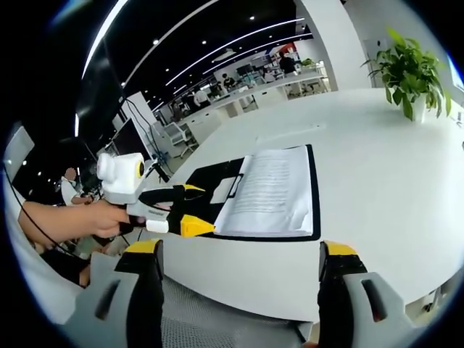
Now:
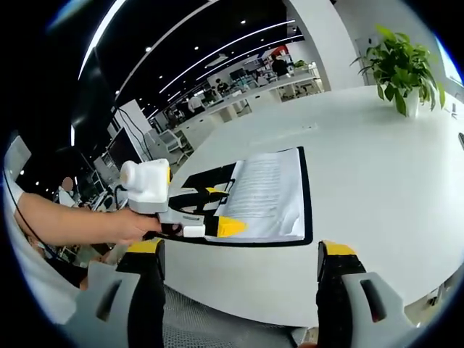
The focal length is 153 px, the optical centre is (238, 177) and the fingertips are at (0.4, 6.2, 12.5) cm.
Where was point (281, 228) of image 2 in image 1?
[291, 223]
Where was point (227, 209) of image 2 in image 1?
[235, 203]
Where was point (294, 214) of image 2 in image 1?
[303, 211]
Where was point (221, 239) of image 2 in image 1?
[230, 233]
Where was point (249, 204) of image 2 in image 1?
[257, 199]
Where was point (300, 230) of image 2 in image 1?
[309, 226]
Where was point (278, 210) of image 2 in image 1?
[287, 206]
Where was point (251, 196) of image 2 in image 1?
[260, 191]
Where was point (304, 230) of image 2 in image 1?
[312, 226]
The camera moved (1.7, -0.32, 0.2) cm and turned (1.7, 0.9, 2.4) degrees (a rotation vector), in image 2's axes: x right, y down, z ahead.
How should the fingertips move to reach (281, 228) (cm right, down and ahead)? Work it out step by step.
Match in image 1: (291, 223)
Lens distortion: small
Without the rotation = (291, 223) rotated by (-1.7, -0.9, -2.4) degrees = (291, 226)
Shift in x = 291 − 281 = 10 px
Pixels from centre = 291 − 238 = 53 px
Depth = (focal length × move right − pixels from centre × move ahead) / shift = (153 × 1.7 − 53 × 0.2) / 10 = (260.1 − 10.6) / 10 = 249.5 / 10 = 24.9 cm
Right of the camera ≈ 7.6 cm
Down from the camera ≈ 8.9 cm
Offset = (right, down, depth) − fingertips = (7.6, 8.9, 24.9) − (0.4, 6.2, 12.5) = (7.2, 2.7, 12.4) cm
Would the fingertips close on that exact spot? no
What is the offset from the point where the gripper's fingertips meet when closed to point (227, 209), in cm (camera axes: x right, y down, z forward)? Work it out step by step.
Match in image 1: (235, 203)
Lens distortion: small
Without the rotation = (235, 203) rotated by (-1.7, -0.9, -2.4) degrees = (234, 208)
Shift in x = 234 − 227 = 7 px, too small to triangulate
Depth by eye ≈ 36.4 cm
Right of the camera ≈ -2.6 cm
Down from the camera ≈ 7.9 cm
Offset = (right, down, depth) − fingertips = (-2.6, 7.9, 36.4) − (0.4, 6.2, 12.5) = (-3.0, 1.7, 23.9) cm
Would the fingertips close on that exact spot? no
